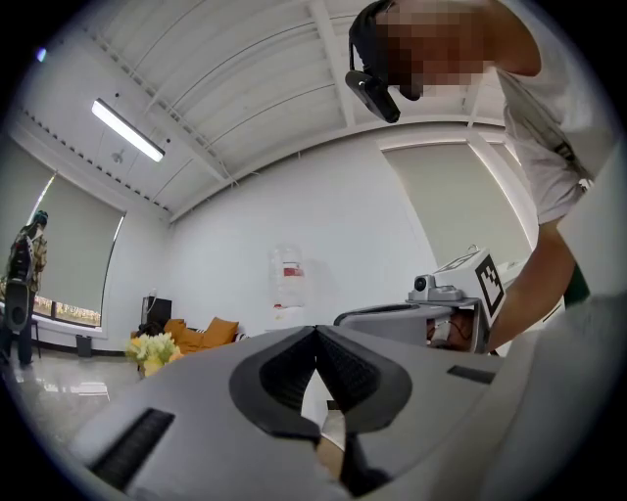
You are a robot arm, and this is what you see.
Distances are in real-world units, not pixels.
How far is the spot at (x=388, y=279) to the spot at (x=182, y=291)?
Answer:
About 274 cm.
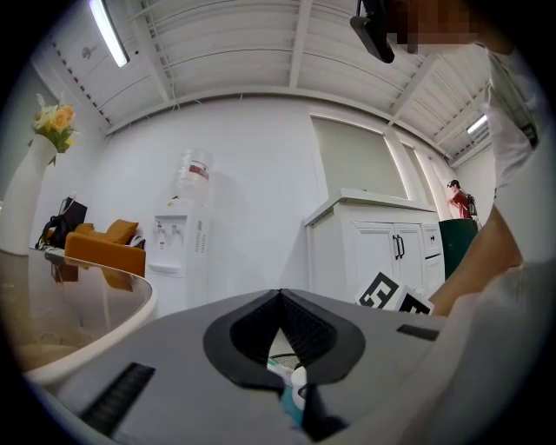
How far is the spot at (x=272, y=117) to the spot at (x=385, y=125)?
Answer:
About 212 cm.
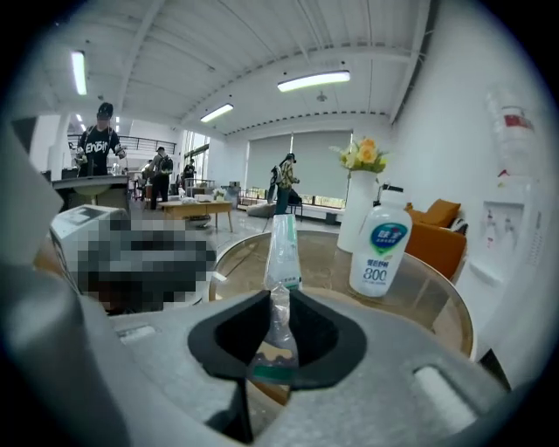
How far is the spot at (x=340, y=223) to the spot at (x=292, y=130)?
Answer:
About 316 cm.
